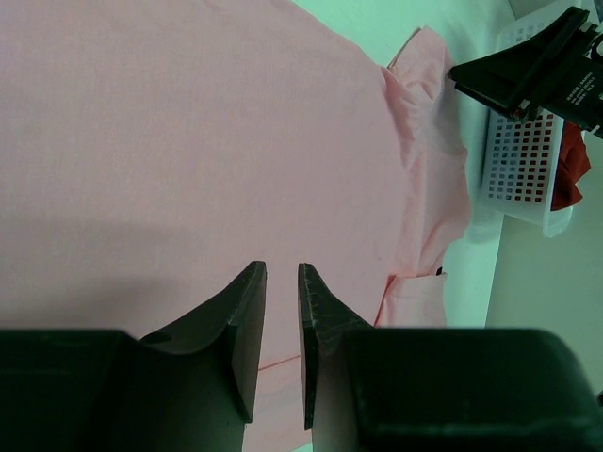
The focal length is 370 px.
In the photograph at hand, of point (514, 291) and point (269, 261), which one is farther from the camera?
point (514, 291)

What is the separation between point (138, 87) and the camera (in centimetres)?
18.4

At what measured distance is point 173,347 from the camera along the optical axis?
69 mm

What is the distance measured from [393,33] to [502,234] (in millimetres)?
571

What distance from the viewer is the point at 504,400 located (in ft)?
0.100

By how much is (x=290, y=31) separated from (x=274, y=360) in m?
0.241

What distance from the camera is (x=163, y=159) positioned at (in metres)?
0.200

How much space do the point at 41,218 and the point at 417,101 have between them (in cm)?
36.8

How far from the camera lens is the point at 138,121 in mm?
187

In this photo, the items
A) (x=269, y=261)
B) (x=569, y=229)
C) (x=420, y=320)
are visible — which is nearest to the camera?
(x=269, y=261)

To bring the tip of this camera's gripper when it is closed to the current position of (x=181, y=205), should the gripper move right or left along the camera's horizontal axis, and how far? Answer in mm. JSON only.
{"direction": "left", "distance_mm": 59}

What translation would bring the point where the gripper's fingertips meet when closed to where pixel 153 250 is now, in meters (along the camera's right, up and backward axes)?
(-0.072, 0.006, -0.053)

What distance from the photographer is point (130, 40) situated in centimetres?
17.9

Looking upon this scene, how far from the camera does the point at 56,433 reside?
29 mm

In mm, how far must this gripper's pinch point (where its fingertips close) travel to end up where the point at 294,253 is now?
139

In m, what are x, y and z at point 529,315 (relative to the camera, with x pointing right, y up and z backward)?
(0.468, -0.172, -0.728)

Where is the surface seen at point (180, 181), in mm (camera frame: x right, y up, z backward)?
(-64, 27, -209)

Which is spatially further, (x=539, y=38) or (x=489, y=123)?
(x=489, y=123)

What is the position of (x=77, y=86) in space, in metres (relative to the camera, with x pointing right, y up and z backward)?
(-0.098, 0.065, -0.165)

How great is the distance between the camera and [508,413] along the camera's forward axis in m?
0.030

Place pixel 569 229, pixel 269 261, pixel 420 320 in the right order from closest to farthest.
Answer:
1. pixel 269 261
2. pixel 420 320
3. pixel 569 229

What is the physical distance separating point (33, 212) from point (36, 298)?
0.039 metres

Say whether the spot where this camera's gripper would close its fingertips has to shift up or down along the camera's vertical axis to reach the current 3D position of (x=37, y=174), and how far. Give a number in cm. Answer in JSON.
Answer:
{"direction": "up", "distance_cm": 4.1}

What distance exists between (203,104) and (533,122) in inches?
19.55

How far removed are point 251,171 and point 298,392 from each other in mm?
192

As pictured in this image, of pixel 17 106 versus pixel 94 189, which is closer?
pixel 17 106

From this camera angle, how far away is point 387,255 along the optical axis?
398 mm
